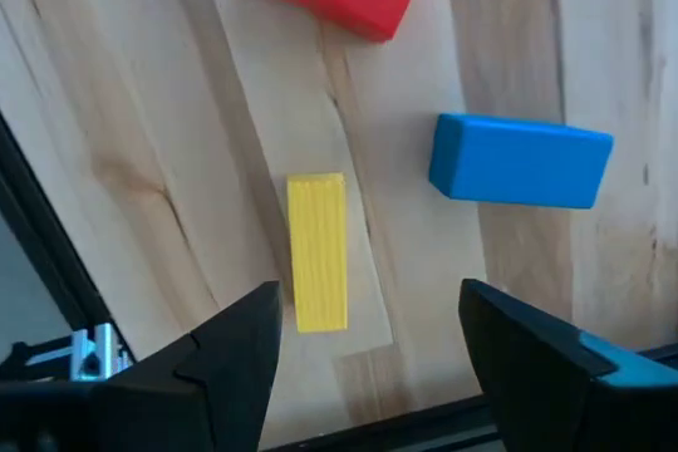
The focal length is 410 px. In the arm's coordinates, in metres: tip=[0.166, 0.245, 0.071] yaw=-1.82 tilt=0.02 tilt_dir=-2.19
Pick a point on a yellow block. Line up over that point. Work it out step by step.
Yellow block: at (317, 190)
Where the gripper would land: (354, 202)
Offset right in the image ≈ -0.016 m
Offset up in the image ≈ 0.010 m
Image right, in the arm's axes = (cos(yaw), sin(yaw)) = (cos(-1.82), sin(-1.82)) = (-0.247, -0.969)
Image up, in the arm's axes = (-sin(yaw), cos(yaw)) = (0.969, -0.247)
Move = offset right * image right + offset up * image up = -0.016 * (-0.247, -0.969) + 0.010 * (0.969, -0.247) = (0.014, 0.013) m
New position = tip + move = (0.166, 0.245) + (0.014, 0.013) = (0.180, 0.258) m
Distance to move = sqrt(0.014^2 + 0.013^2) = 0.019 m
Lined up before the move (within 0.02 m)? 0.019 < 0.02, so yes
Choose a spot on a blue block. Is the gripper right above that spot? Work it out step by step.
Blue block: at (506, 161)
Where the gripper would land: (354, 202)
Offset right in the image ≈ 0.055 m
Offset up in the image ≈ 0.025 m
Image right, in the arm's axes = (cos(yaw), sin(yaw)) = (cos(-1.82), sin(-1.82)) = (-0.247, -0.969)
Image up, in the arm's axes = (-sin(yaw), cos(yaw)) = (0.969, -0.247)
Move = offset right * image right + offset up * image up = 0.055 * (-0.247, -0.969) + 0.025 * (0.969, -0.247) = (0.011, -0.059) m
New position = tip + move = (0.166, 0.245) + (0.011, -0.059) = (0.177, 0.186) m
Distance to move = sqrt(0.011^2 + (-0.059)^2) = 0.060 m
Lined up (within 0.02 m)? 0.060 >= 0.02, so no
